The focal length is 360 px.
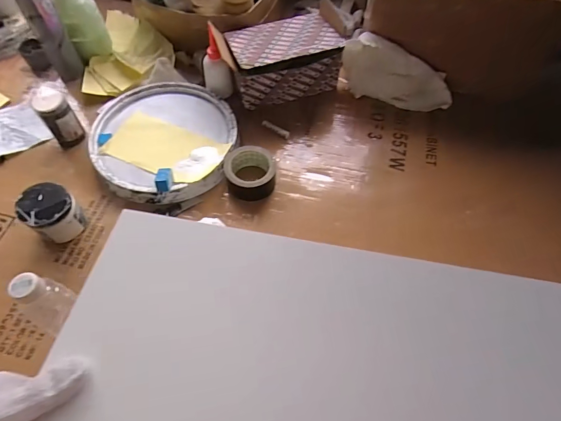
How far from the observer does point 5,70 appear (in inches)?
34.76

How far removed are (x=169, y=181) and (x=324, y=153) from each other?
33.0cm

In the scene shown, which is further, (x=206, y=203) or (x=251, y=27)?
(x=251, y=27)

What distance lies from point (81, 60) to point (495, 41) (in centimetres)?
93.8

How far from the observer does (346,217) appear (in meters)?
0.704

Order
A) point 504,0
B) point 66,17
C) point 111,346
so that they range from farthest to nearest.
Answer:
point 66,17 > point 504,0 > point 111,346

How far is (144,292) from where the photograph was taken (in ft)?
0.997

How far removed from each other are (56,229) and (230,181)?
0.310 metres

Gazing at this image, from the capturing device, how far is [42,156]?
2.487ft

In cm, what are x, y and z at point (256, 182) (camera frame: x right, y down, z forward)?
(-4.6, -5.4, 68.8)

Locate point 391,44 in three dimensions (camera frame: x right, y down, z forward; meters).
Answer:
(0.250, -0.373, 0.809)

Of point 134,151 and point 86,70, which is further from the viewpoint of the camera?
point 86,70

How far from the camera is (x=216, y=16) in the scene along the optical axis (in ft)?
2.630

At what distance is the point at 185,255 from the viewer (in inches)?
12.78

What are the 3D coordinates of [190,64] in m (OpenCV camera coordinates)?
(-0.228, -0.370, 0.909)

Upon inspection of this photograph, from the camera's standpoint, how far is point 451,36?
0.786 m

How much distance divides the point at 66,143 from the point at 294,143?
49.0 centimetres

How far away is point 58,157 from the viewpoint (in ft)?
2.503

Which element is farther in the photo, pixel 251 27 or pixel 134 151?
pixel 251 27

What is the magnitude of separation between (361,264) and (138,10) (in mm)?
898

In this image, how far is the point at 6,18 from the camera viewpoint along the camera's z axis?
94.6cm

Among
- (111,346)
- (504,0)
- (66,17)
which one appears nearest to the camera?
(111,346)

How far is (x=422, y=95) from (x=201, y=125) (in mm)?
521
